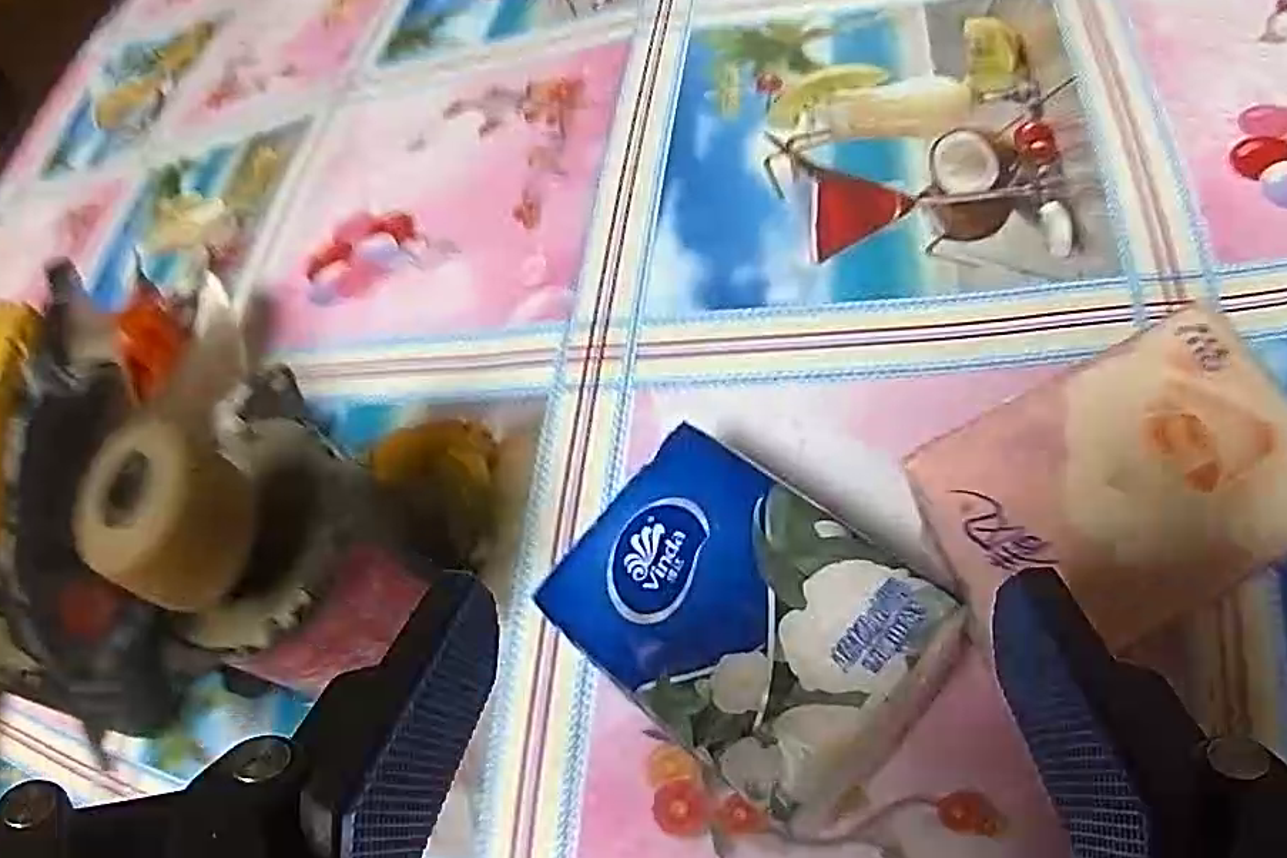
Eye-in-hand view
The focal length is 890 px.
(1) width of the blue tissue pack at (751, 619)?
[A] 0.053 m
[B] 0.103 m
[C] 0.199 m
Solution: A
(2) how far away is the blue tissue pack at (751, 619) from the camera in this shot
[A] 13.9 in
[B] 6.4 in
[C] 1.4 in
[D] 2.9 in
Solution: B
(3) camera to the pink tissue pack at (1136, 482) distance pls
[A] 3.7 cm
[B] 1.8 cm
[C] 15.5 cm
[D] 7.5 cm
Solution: C
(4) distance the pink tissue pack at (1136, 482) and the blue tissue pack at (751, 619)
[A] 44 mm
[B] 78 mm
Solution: B
